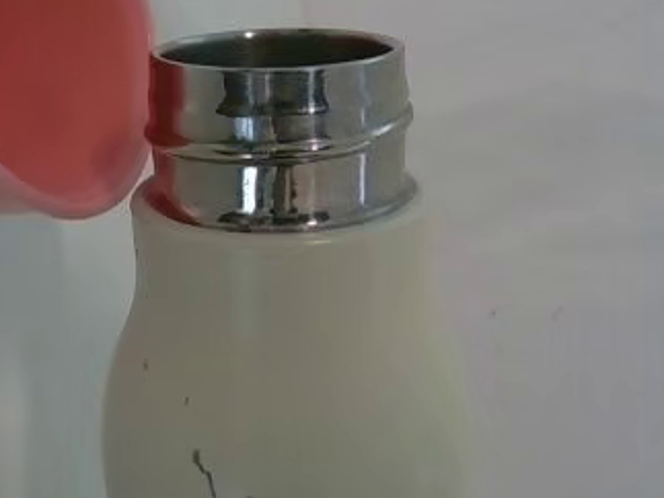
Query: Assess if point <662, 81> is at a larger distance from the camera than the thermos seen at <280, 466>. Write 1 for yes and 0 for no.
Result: 1
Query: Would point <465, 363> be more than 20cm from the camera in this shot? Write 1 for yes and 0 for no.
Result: 1
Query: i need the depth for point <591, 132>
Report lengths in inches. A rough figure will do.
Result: 18in
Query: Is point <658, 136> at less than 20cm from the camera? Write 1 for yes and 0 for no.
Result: 0
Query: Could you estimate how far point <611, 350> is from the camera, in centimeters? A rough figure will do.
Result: 46cm
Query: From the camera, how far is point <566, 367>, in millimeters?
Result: 467mm
